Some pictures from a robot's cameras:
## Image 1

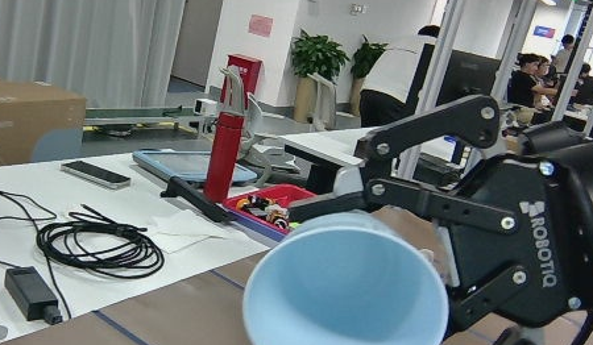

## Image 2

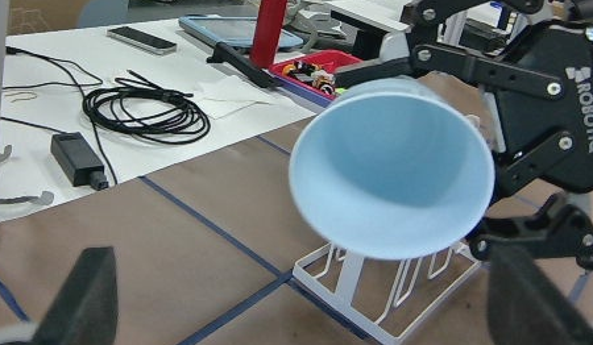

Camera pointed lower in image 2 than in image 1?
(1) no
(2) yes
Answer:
2
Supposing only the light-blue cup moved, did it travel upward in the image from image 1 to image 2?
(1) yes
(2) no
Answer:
1
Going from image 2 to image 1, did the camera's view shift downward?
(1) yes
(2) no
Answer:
2
